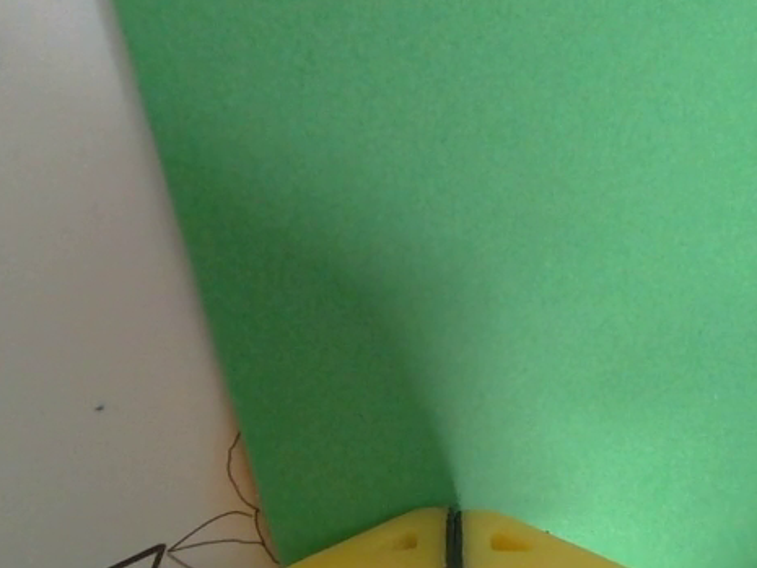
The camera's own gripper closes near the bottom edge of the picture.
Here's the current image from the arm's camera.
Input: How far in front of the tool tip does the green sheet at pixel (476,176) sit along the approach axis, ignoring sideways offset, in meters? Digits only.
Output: 0.012
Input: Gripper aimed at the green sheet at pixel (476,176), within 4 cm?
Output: Nope
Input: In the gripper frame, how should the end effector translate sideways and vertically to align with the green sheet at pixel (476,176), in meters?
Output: right: 0.003; up: 0.051
